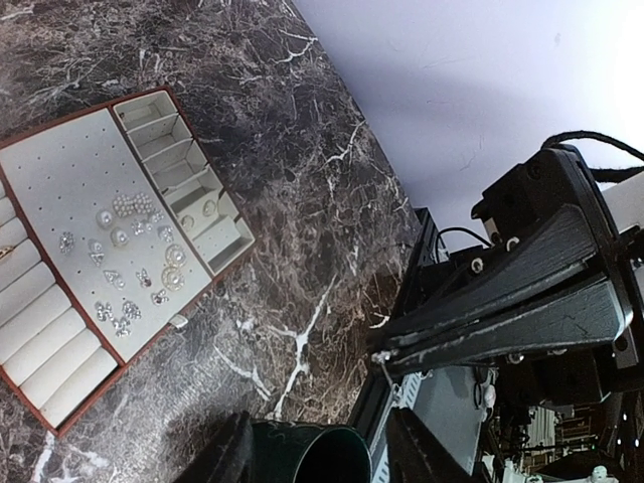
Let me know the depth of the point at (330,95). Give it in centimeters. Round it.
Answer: 52 cm
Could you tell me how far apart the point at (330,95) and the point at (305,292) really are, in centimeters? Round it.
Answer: 33 cm
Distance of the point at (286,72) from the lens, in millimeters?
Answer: 432 mm
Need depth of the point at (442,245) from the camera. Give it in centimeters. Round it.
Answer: 73 cm
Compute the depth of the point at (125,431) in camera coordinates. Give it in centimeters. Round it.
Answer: 18 cm
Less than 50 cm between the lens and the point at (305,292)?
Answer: yes
